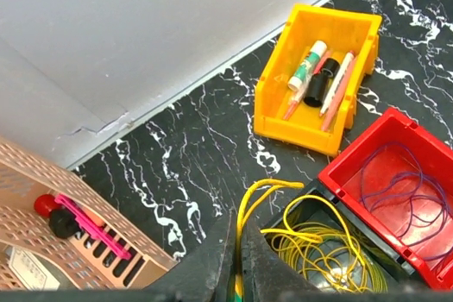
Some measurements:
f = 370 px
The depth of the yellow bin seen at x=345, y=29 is 503 millimeters.
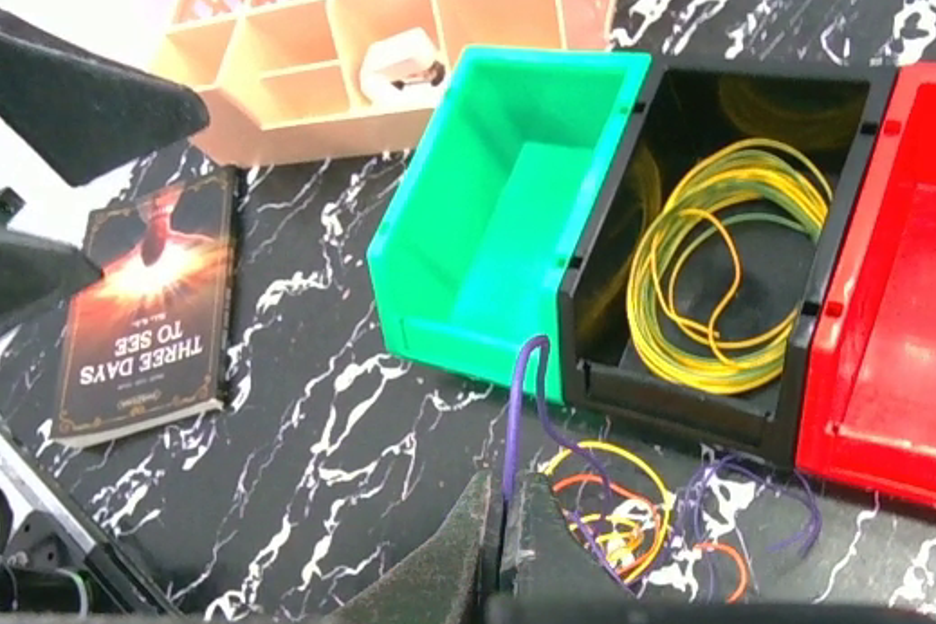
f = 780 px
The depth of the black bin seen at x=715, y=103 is 404 millimeters.
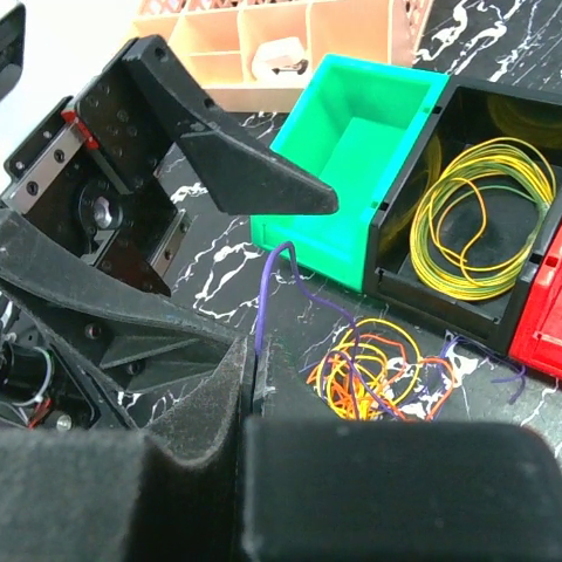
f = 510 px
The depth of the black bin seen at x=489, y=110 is 400 millimeters.
